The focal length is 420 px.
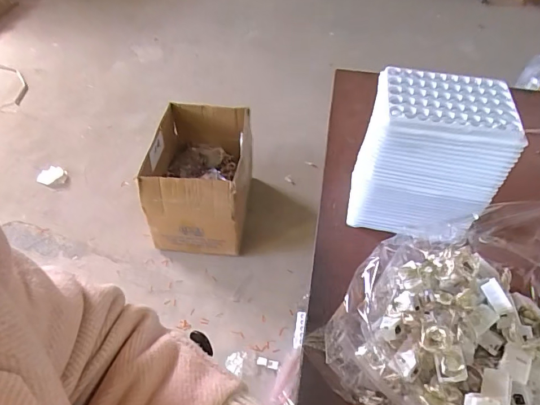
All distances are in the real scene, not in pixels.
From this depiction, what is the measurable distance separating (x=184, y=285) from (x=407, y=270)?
99.3 centimetres

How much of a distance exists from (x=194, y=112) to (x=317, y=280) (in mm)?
1038

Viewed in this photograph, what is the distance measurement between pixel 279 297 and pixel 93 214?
719 mm

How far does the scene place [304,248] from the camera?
1.35 metres

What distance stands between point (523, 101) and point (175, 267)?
1.00 meters

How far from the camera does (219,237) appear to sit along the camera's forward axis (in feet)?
4.06

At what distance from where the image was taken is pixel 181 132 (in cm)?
141.9

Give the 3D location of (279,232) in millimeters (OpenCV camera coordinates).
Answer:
(33, 102, 1428)

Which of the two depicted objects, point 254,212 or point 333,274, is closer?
point 333,274

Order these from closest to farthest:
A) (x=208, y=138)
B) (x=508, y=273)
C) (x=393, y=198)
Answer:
(x=508, y=273) → (x=393, y=198) → (x=208, y=138)

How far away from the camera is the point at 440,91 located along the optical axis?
1.339 feet

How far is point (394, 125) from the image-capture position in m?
0.39

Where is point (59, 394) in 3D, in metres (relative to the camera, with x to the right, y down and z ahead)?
(-0.115, 0.105, 0.227)

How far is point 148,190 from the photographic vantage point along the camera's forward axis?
1.15 metres

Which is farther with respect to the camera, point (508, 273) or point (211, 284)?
point (211, 284)

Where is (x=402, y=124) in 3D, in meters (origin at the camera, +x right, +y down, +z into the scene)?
(0.122, -0.072, 0.382)

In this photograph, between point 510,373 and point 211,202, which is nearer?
point 510,373

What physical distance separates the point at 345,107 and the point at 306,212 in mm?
831

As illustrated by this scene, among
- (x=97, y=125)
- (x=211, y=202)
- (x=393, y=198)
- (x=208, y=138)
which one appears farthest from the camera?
(x=97, y=125)

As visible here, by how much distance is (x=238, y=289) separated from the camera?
1238 mm

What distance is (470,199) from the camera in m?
0.43

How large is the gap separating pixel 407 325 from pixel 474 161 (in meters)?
0.17

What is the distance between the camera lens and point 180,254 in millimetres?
1315
